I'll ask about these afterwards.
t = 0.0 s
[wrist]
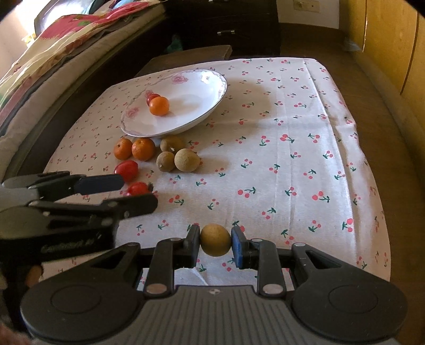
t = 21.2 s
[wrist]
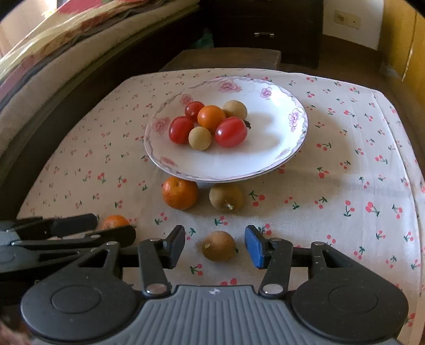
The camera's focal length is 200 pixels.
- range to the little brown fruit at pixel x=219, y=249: 6 inches
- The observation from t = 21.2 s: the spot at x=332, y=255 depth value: 3 inches
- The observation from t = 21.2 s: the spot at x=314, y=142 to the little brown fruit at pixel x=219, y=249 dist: 7 inches
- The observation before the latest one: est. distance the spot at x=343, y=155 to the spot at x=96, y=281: 10 inches
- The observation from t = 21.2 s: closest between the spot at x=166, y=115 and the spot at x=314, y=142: The spot at x=314, y=142
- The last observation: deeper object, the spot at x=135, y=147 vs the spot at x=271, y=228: The spot at x=135, y=147
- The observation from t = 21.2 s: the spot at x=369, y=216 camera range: 6 inches
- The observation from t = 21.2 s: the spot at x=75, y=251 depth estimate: 4 inches
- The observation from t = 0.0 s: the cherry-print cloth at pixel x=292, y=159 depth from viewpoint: 9 inches
